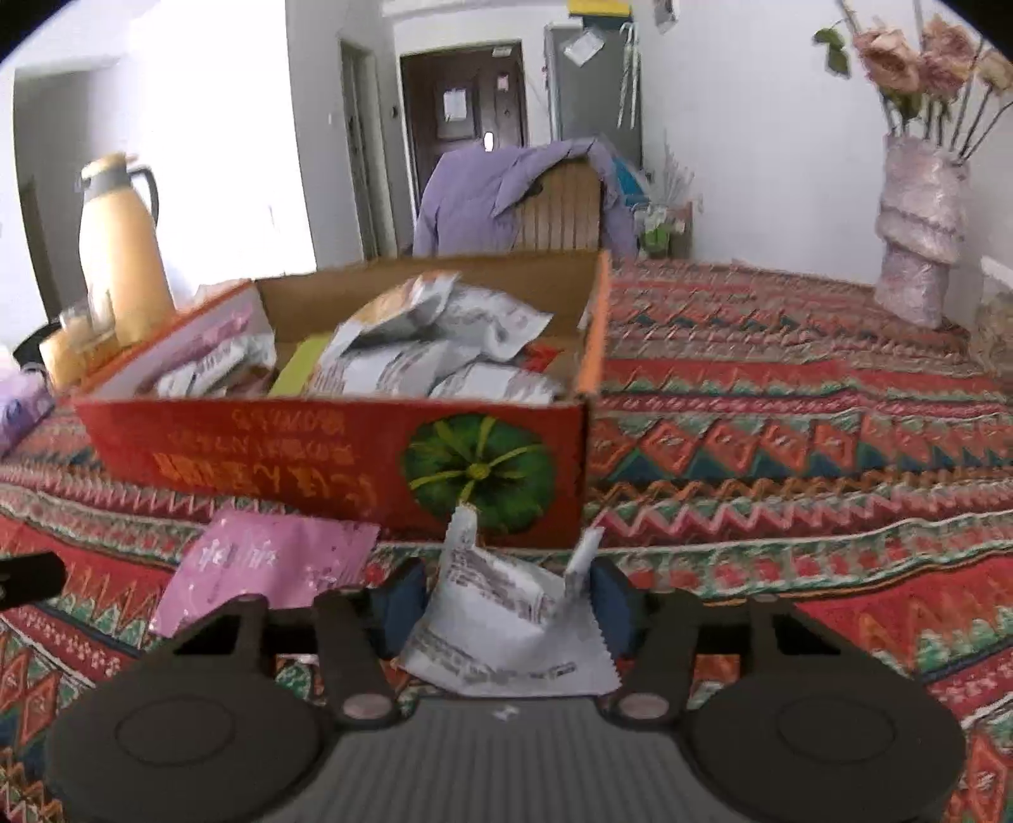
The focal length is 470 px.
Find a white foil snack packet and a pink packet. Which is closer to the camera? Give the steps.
White foil snack packet: at (480, 381), depth ≈ 20.5 cm
Pink packet: at (286, 558), depth ≈ 16.5 cm
Comparison: 16.5 < 20.5
Closer: pink packet
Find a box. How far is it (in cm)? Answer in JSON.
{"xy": [388, 461], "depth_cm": 17.2}
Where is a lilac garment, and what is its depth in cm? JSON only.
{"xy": [476, 187], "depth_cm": 101.0}
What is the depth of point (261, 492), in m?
0.207
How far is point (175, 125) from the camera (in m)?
1.829
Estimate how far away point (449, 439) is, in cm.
15.9
